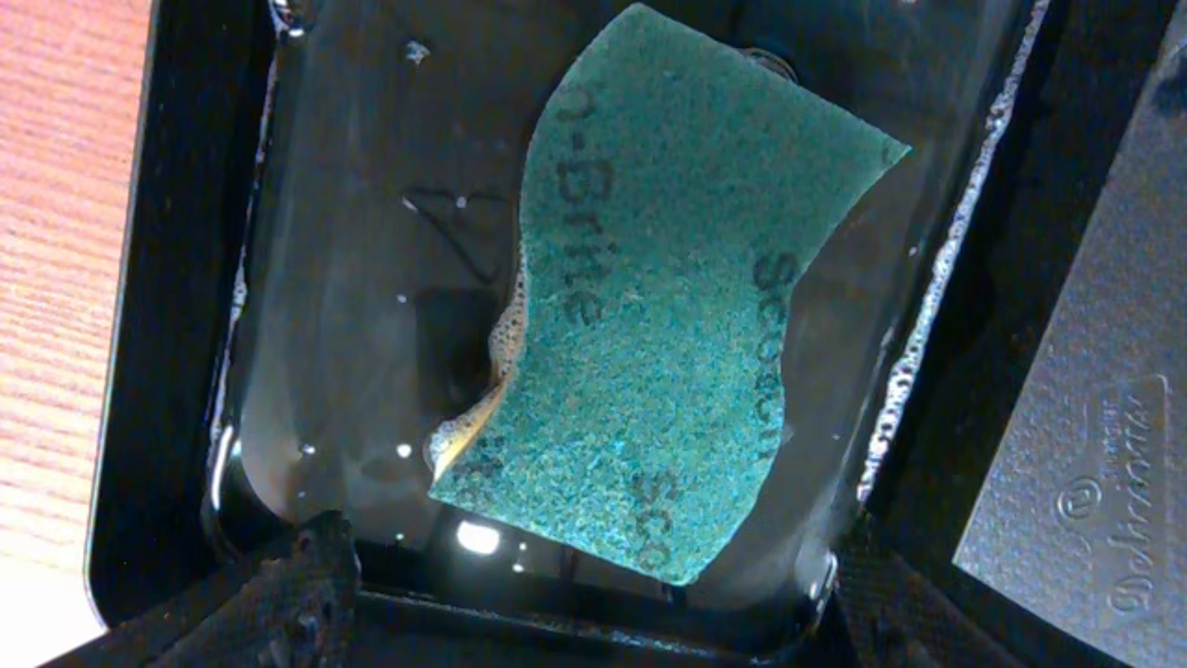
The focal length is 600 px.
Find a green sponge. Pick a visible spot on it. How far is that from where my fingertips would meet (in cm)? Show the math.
Where the fingertips would meet: pixel (592, 548), depth ~ 9.5 cm
Green sponge: pixel (698, 175), depth ~ 12.2 cm
Ahead = object depth - fingertip depth = 12.2 - 9.5 = 2.7 cm
Right of the fingertips ~ 2.1 cm
Down from the fingertips ~ -6.6 cm
Straight-line distance = sqrt(ahead**2 + right**2 + down**2) = sqrt(2.7**2 + 2.1**2 + (-6.6)**2) = 7.4 cm
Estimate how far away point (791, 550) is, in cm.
17.4
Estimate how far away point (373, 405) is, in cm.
15.8
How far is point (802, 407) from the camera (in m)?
0.167
